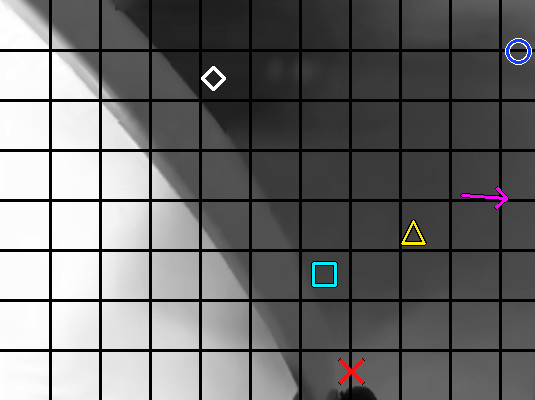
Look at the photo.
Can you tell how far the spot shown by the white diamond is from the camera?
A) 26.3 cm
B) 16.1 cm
A)
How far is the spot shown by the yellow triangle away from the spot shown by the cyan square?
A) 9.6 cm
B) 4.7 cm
B)
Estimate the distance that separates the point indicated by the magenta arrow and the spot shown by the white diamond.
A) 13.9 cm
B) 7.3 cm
A)
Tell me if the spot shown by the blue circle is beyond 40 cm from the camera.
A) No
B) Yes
A)
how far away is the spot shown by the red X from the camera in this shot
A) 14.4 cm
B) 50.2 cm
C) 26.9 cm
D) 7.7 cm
C)
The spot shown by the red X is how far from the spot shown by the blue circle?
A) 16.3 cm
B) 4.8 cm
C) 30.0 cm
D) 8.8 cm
A)
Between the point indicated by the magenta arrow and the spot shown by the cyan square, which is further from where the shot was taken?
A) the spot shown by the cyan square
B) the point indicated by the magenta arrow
A)
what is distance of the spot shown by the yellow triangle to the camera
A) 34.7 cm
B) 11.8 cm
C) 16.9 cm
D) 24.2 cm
D)
